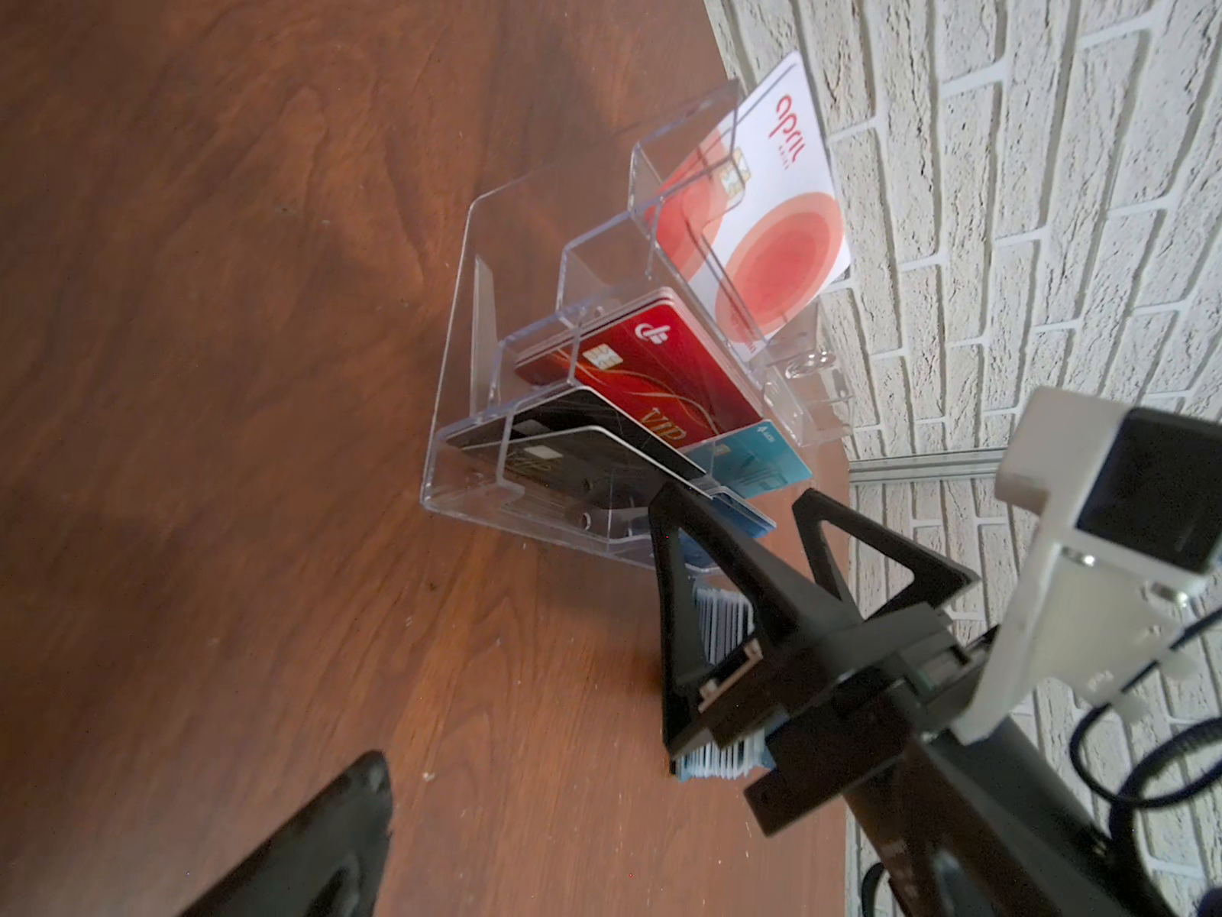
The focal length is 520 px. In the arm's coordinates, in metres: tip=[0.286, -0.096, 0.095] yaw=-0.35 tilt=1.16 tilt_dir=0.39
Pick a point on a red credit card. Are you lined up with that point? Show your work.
Red credit card: at (652, 361)
Spot straight below the gripper: (354, 719)
Offset right in the image ≈ 0.046 m
Offset up in the image ≈ 0.097 m
Image right, in the arm's axes = (cos(yaw), sin(yaw)) = (cos(-0.35), sin(-0.35)) = (0.939, -0.343)
Image up, in the arm's axes = (-sin(yaw), cos(yaw)) = (0.343, 0.939)
Move = offset right × image right + offset up × image up = 0.046 × (0.939, -0.343) + 0.097 × (0.343, 0.939) = (0.076, 0.075) m
New position = tip + move = (0.286, -0.096) + (0.076, 0.075) = (0.362, -0.021) m
Length of the move = √(0.076² + 0.075²) = 0.107 m
Lined up (within 0.02 m)? 0.107 ≥ 0.02, so no
